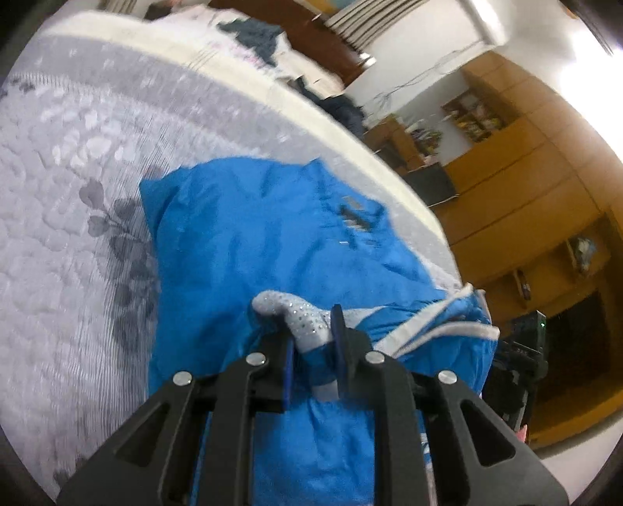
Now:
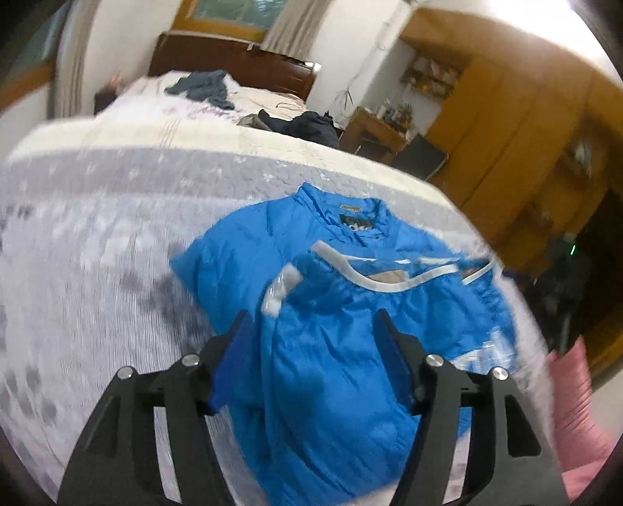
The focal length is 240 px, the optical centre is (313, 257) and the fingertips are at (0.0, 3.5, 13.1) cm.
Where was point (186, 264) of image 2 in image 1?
[156, 193]
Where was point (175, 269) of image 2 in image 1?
[143, 195]
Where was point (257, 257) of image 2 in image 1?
[240, 214]
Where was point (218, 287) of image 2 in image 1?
[184, 232]
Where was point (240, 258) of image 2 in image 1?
[222, 208]
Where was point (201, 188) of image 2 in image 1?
[209, 121]
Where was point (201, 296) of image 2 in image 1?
[160, 236]
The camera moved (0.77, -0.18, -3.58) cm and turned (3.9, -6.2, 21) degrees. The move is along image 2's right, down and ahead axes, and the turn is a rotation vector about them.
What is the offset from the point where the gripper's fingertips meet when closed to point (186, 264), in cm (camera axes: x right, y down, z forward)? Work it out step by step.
Same point in image 1: (156, 193)
Lens distortion: too large to triangulate
Depth by eye: about 17.5 cm
Right of the camera: about -10.3 cm
Down from the camera: about 0.5 cm
Offset = (right, down, depth) - fingertips = (-10.3, 0.5, 17.5) - (0.0, 3.5, 13.1) = (-10.3, -3.0, 4.4) cm
Would the fingertips close on that exact spot? no
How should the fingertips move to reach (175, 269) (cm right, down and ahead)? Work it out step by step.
Same point in image 1: (143, 195)
Lens distortion: too large to triangulate
Depth by eye: about 17.4 cm
Right of the camera: about -11.4 cm
Down from the camera: about 1.0 cm
Offset = (right, down, depth) - fingertips = (-11.4, 1.0, 17.4) - (0.0, 3.5, 13.1) = (-11.4, -2.5, 4.3) cm
Would the fingertips close on that exact spot? no
